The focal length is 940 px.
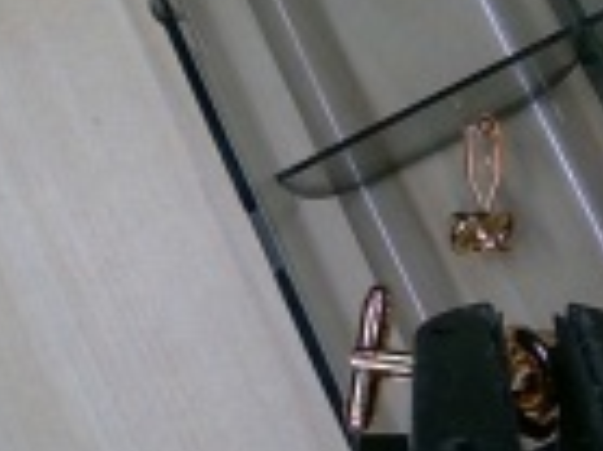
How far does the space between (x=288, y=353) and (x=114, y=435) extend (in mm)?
40

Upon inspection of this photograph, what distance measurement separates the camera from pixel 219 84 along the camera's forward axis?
0.201 meters

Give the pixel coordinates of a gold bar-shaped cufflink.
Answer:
[370, 362]

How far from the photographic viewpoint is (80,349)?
201mm

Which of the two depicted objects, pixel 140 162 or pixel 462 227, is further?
pixel 140 162

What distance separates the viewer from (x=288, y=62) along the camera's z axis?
0.198m

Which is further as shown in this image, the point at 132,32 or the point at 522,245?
the point at 132,32

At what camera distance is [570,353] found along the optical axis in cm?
9.2

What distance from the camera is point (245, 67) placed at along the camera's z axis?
0.656ft

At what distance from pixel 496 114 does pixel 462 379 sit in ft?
0.340

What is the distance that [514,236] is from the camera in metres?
0.179

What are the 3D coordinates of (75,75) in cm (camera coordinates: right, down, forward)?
(-4.7, -3.1, 21.1)

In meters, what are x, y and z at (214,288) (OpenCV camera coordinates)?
(-0.017, 0.013, 0.195)

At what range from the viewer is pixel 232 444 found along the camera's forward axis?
18.9cm

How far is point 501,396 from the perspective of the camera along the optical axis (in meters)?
0.084

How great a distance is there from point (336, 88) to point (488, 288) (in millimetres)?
51

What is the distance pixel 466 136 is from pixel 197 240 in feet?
0.193

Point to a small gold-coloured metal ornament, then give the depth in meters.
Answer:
(535, 383), 0.096 meters
